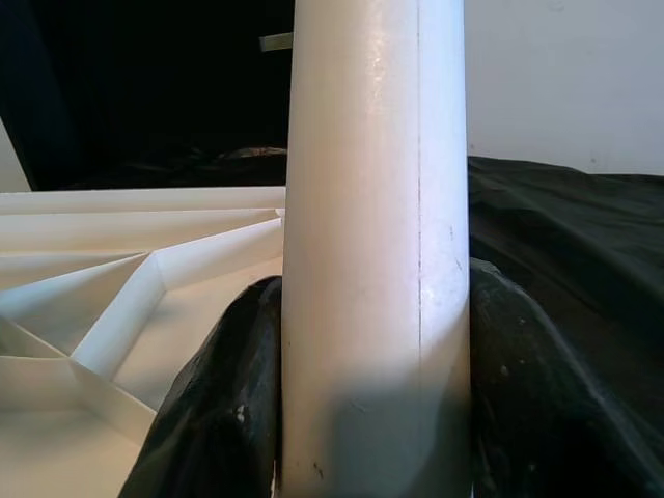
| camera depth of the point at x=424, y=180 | 3 inches. |
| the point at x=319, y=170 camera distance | 3 inches. |
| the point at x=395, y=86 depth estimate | 3 inches. |
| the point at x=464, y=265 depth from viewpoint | 3 inches. |
